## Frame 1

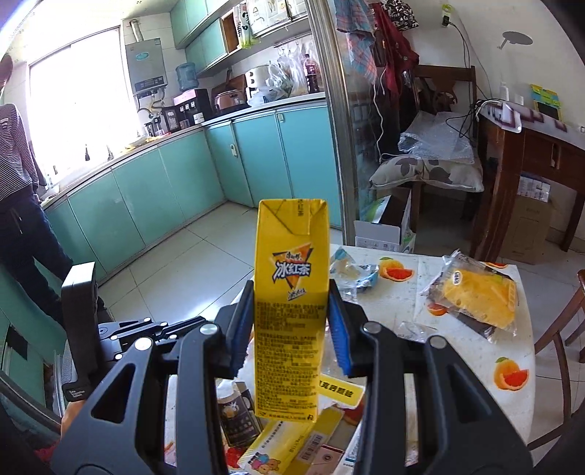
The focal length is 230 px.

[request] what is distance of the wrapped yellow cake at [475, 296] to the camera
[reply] Around 0.21m.
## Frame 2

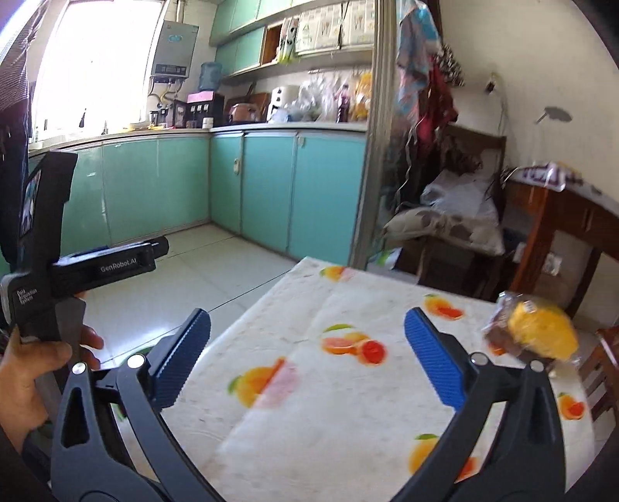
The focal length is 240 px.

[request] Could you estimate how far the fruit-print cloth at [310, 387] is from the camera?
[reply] I'd estimate 0.20m.
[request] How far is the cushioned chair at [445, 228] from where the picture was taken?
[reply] 0.77m or so.
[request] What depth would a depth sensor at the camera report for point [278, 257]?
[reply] Estimated at 1.40m.
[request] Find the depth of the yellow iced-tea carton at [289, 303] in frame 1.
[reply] That's 0.10m.
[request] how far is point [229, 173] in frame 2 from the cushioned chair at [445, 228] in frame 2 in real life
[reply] 1.32m
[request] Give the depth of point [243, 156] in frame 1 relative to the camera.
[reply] Somewhere near 1.48m.
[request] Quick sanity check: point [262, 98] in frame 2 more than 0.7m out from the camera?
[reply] yes
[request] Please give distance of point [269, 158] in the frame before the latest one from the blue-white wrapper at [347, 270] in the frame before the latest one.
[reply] That's roughly 1.10m.
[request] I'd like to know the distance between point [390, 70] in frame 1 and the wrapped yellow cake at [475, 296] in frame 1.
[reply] 1.00m
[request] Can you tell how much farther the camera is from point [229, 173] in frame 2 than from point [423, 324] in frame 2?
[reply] 1.39m behind.
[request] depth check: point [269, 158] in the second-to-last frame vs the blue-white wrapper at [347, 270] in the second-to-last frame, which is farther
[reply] Point [269, 158] in the second-to-last frame is farther.
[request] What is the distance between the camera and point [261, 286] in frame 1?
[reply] 0.11m, roughly.
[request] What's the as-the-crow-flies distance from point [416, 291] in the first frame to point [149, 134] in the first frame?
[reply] Somewhere around 2.21m.
